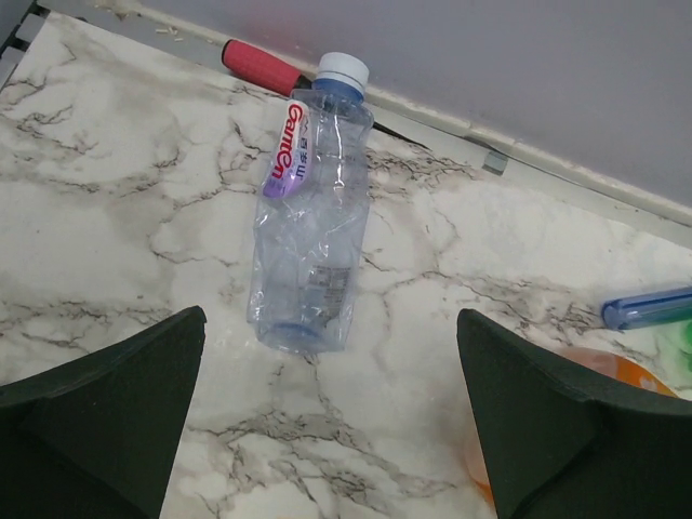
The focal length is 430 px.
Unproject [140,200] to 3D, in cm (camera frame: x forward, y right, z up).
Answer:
(26.9, -13.4, 4.1)

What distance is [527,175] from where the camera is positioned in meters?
0.298

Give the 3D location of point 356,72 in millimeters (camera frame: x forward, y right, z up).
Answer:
(253, 4, 115)

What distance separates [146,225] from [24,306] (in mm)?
85

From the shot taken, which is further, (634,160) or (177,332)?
(634,160)

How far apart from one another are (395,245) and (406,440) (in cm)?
11.9

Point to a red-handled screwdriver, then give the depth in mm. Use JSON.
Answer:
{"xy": [260, 67], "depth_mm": 289}

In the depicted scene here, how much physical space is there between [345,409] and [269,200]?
0.133 meters

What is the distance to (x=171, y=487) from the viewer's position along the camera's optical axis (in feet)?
0.781

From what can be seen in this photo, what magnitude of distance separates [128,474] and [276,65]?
10.52 inches

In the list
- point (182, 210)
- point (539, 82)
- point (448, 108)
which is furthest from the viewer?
point (448, 108)

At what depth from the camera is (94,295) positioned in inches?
10.05

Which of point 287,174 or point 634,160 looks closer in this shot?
point 287,174

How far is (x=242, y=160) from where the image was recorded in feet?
0.914

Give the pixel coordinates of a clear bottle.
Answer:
(314,216)

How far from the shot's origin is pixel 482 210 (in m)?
0.284

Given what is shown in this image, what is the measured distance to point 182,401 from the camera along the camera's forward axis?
12.9cm

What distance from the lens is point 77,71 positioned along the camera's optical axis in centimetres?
28.3

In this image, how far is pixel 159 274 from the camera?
26.0 cm
